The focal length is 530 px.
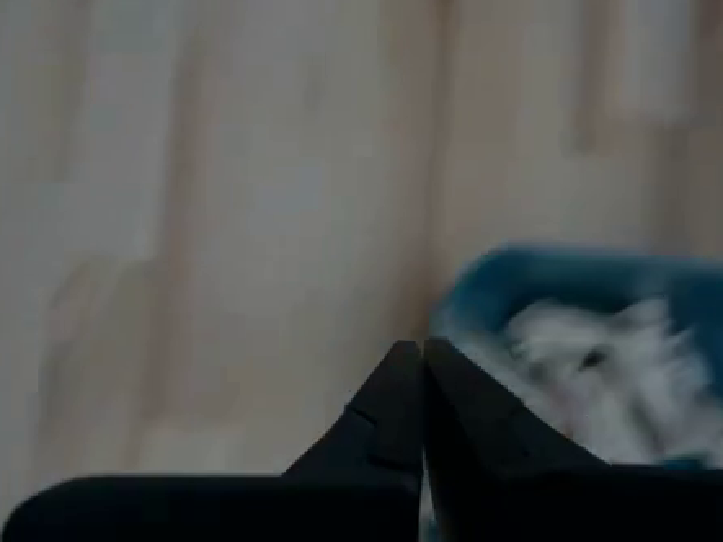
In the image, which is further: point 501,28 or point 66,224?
point 501,28

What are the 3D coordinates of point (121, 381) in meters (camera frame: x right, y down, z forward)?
(-0.117, 0.053, 0.255)

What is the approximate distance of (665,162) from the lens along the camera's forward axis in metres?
0.291

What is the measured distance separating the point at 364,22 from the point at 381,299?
14.7 cm

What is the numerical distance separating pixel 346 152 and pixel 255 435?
149 millimetres

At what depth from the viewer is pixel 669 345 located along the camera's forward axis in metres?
0.277

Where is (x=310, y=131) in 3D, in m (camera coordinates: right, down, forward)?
(-0.026, -0.072, 0.273)

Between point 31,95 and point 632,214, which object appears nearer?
point 31,95

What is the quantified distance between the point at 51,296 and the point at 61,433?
0.217 ft

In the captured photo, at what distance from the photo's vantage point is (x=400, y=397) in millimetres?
77

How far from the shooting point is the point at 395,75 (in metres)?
0.279

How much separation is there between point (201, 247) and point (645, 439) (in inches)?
9.59

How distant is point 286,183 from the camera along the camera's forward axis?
27.0 centimetres

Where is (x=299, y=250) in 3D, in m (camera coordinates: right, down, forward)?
(-0.031, -0.010, 0.268)

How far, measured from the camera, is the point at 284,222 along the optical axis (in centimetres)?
26.8

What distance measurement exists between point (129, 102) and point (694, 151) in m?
0.303

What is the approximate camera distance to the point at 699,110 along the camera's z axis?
0.968 feet

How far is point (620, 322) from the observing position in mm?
275

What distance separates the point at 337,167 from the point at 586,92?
0.143m

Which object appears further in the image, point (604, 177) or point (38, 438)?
point (604, 177)

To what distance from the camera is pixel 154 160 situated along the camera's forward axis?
264 millimetres
